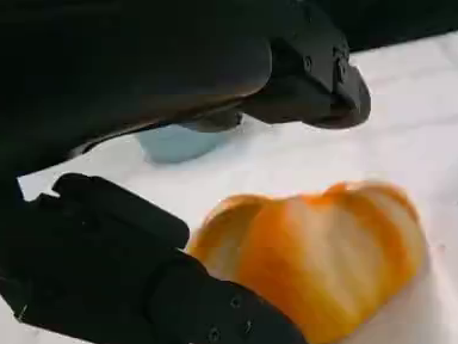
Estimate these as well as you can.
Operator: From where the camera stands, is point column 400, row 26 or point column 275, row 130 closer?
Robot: Point column 275, row 130.
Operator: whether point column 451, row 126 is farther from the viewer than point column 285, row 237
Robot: Yep.
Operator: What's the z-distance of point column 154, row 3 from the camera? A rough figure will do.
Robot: About 7 cm.
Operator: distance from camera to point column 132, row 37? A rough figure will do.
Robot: About 7 cm.
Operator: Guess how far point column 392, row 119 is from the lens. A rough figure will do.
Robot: About 33 cm.
